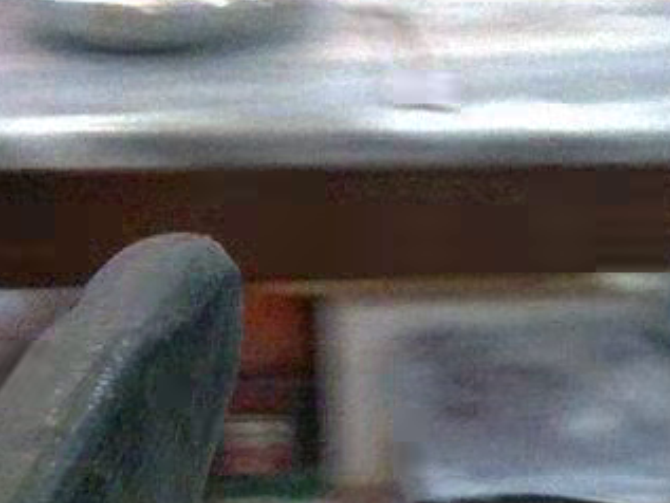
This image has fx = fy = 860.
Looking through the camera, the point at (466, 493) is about 32 in away.
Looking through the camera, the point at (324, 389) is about 41 in away.
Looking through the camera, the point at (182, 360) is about 3 in away.
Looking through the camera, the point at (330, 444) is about 43 in away.
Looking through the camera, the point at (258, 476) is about 44 in away.
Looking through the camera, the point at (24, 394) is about 3 in away.
